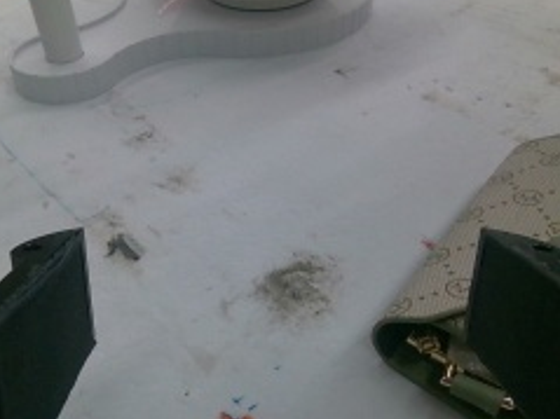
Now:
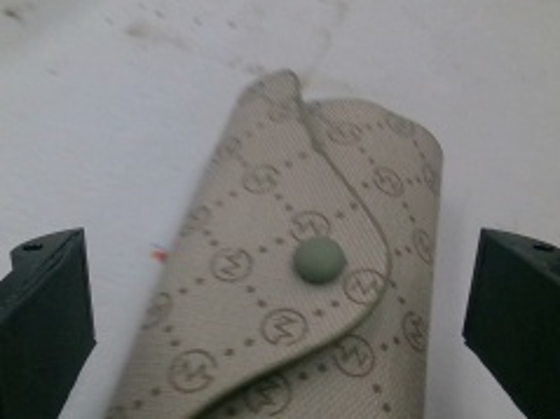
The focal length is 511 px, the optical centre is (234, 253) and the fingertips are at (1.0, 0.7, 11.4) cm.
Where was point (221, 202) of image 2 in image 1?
[493, 206]
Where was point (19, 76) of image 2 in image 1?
[341, 112]
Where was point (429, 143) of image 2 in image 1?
out of view
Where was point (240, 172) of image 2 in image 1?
[511, 191]
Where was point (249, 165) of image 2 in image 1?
[519, 188]
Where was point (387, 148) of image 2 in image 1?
out of view
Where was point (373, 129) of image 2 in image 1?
out of view
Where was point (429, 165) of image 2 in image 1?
out of view
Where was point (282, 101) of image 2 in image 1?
[553, 154]
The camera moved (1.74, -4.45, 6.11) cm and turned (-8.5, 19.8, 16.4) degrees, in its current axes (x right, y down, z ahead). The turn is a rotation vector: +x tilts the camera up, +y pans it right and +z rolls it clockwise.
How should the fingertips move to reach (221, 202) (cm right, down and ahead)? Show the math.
Match in image 1: (493, 206)
Lens distortion: small
Without the rotation = (493, 206) rotated by (8.5, -19.8, -16.4) degrees = (272, 94)
Disparity in y = 94 - 202 = -108 px
Pixels from centre = 94 - 253 = -159 px
Depth = (focal length × move down - pixels from centre × move ahead) / disparity = (511 × (-4.45) - (-159) × 6.11) / (-108) = (-2273.95 - (-971.49)) / (-108) = -1302.46 / (-108) = 12.1 cm
Right of the camera = (x - centre x) × depth / focal length = (221 - 234) × 12.1 / 511 = -0.3 cm
Down from the camera = (y - centre y) × depth / focal length = (202 - 253) × 12.1 / 511 = -1.2 cm
From the fingertips = (right, down, depth) - fingertips = (-0.3, -1.2, 12.1) - (1.0, 0.7, 11.4) = (-1.3, -1.9, 0.7) cm
Is that point where the fingertips would close? maybe
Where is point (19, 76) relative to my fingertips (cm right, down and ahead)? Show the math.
Match in image 1: (341, 112)
Lens distortion: small
Without the rotation = (341, 112) rotated by (8.5, -19.8, -16.4) degrees = (107, 26)
Disparity in x = 107 - 19 = 88 px
Pixels from centre = 107 - 234 = -127 px
Depth = (focal length × move right - pixels from centre × move ahead) / disparity = (511 × 1.74 - (-127) × 6.11) / 88 = (889.14 - (-775.97)) / 88 = 1665.11 / 88 = 18.9 cm
Right of the camera = (x - centre x) × depth / focal length = (19 - 234) × 18.9 / 511 = -8.0 cm
Down from the camera = (y - centre y) × depth / focal length = (76 - 253) × 18.9 / 511 = -6.5 cm
From the fingertips = (right, down, depth) - fingertips = (-8.0, -6.5, 18.9) - (1.0, 0.7, 11.4) = (-9.0, -7.2, 7.5) cm
Is that point where the fingertips would close? no
